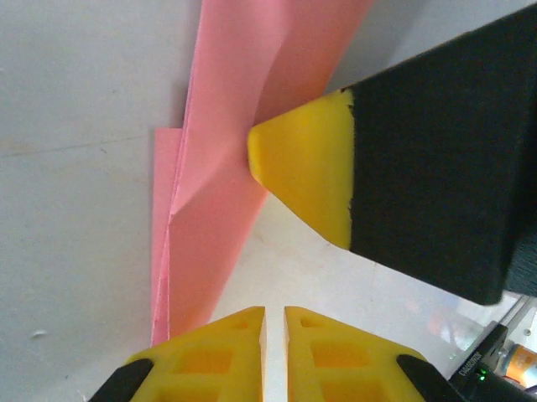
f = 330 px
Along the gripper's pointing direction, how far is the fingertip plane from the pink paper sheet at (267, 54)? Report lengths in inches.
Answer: around 1.3 inches
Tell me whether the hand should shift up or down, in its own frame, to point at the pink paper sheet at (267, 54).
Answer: up
